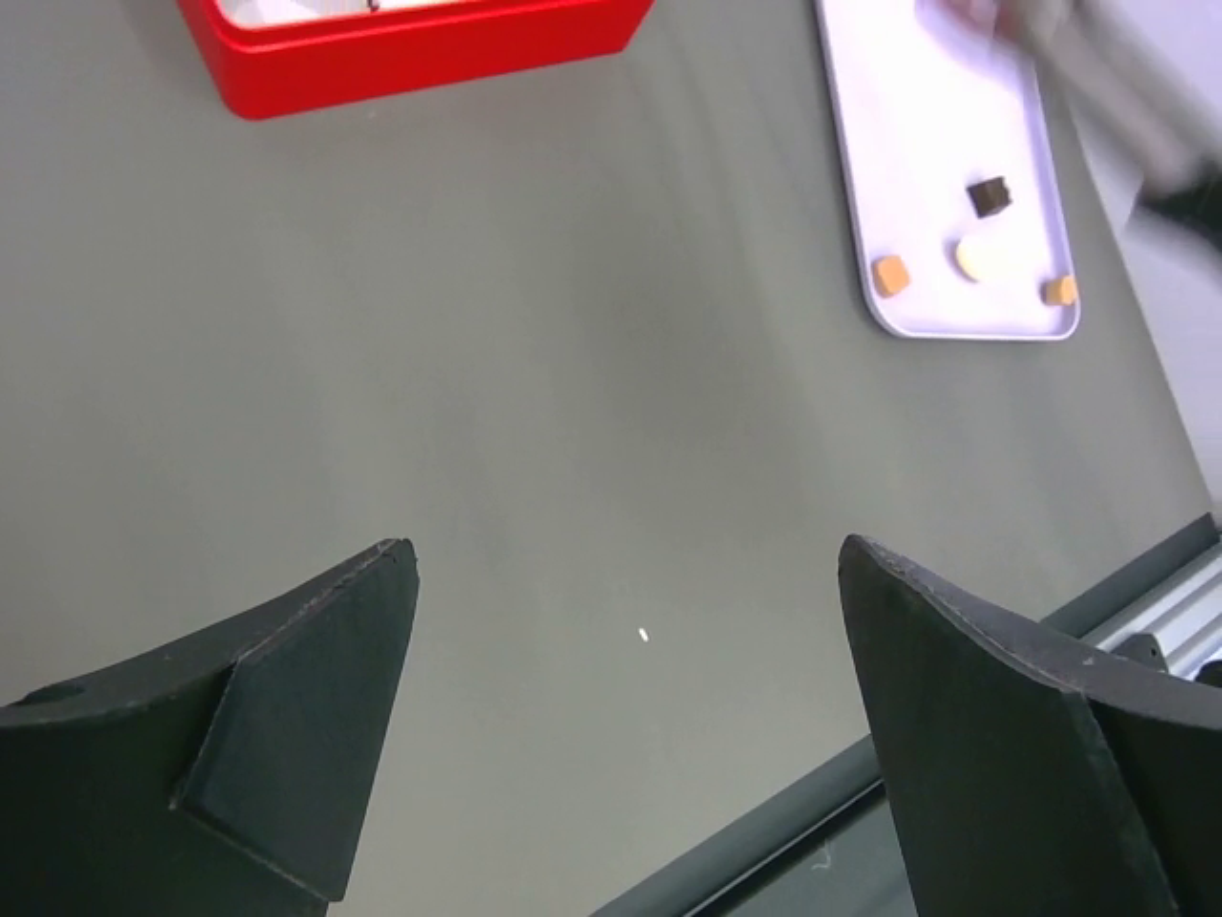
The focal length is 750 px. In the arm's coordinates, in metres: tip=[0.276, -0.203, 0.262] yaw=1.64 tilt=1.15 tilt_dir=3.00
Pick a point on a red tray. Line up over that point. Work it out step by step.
Red tray: at (337, 58)
Where the gripper would land: (422, 601)
Gap right in the picture ~ -0.064 m
Gap up in the picture ~ 0.253 m
Picture right, in the arm's axes = (cos(yaw), sin(yaw)) = (cos(1.64), sin(1.64)) = (-0.069, 0.998)
Picture up, in the arm's axes = (-sin(yaw), cos(yaw)) = (-0.998, -0.069)
Move = gap right * picture right + gap up * picture up = -0.064 * (-0.069, 0.998) + 0.253 * (-0.998, -0.069) = (-0.248, -0.081) m
Target = tip + move = (0.276, -0.203) + (-0.248, -0.081) = (0.028, -0.284) m
Distance to move = sqrt((-0.248)**2 + (-0.081)**2) = 0.261 m
Lined up already (within 0.02 m)? 0.261 >= 0.02, so no
